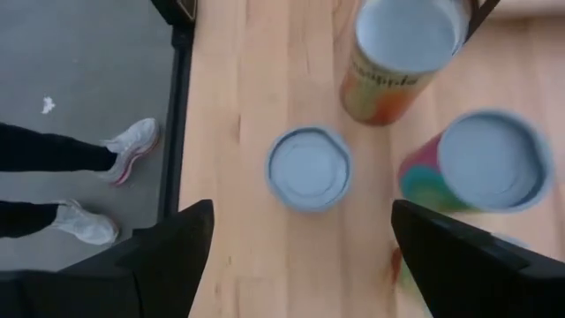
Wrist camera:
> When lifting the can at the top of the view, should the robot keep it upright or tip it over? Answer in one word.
Upright
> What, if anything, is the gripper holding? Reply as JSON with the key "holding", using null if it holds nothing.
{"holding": null}
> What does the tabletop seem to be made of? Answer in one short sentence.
The tabletop seems to be made of light-coloured wood.
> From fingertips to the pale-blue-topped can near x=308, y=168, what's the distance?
10.1 cm.
